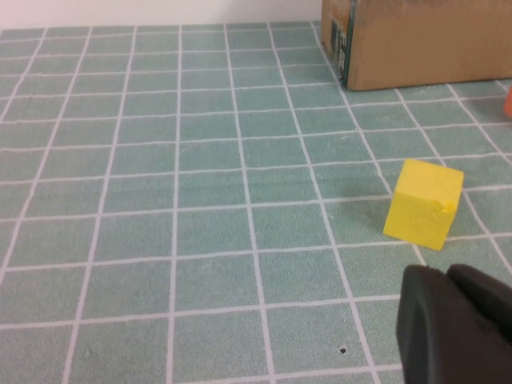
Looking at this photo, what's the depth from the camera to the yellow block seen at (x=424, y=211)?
The camera is 278mm from the yellow block seen at (x=424, y=211).
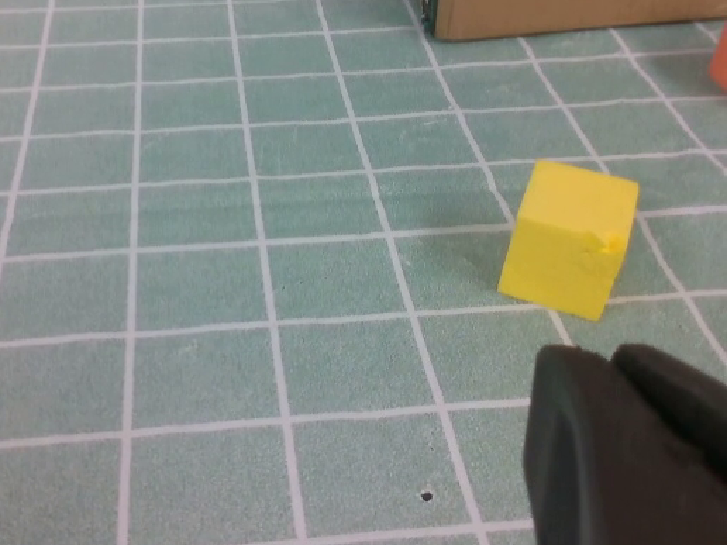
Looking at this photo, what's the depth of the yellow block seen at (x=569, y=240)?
The camera is 277mm from the yellow block seen at (x=569, y=240).
